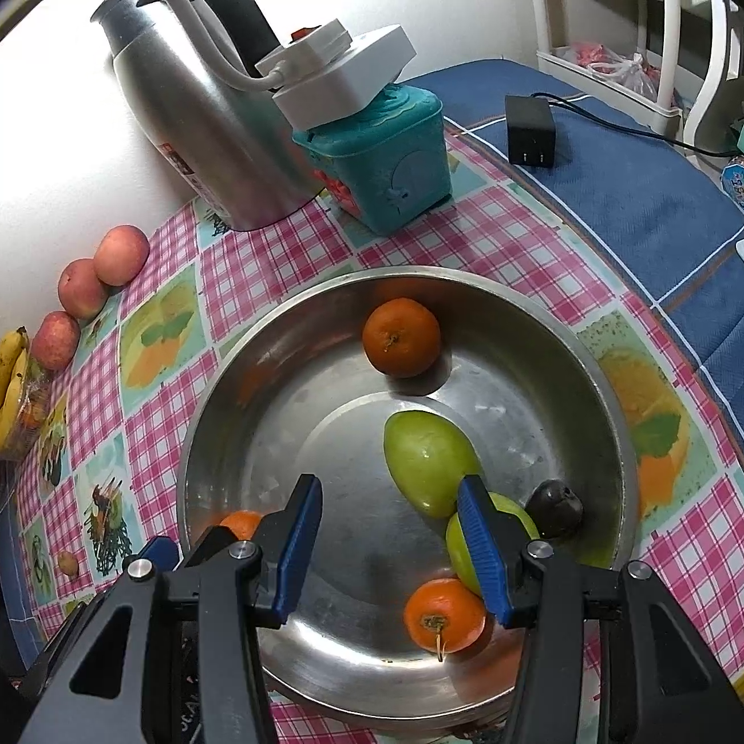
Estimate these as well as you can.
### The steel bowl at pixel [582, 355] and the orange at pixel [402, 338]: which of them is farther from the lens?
The orange.

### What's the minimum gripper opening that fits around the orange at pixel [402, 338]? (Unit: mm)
~39 millimetres.

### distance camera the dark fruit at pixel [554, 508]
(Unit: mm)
~135 millimetres.

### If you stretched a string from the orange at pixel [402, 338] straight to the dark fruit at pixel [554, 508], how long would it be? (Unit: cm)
~10 centimetres.

